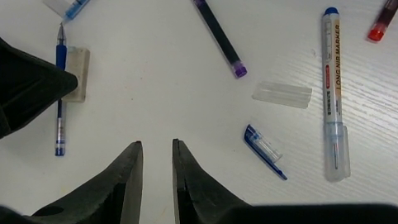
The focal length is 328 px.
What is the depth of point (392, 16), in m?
0.24
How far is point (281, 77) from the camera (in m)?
0.27
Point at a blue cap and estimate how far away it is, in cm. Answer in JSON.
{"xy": [264, 149], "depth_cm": 26.0}
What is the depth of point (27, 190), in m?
0.33
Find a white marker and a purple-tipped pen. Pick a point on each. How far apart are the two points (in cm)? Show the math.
White marker: pixel (334, 96), depth ≈ 24.4 cm
Purple-tipped pen: pixel (212, 25), depth ≈ 28.6 cm
Offset in the image plane ≈ 10.7 cm
Depth offset = 28.6 − 24.4 = 4.2 cm
Total distance = √(offset in the image plane² + depth offset²) = √(10.7² + 4.2²) = 11.5 cm
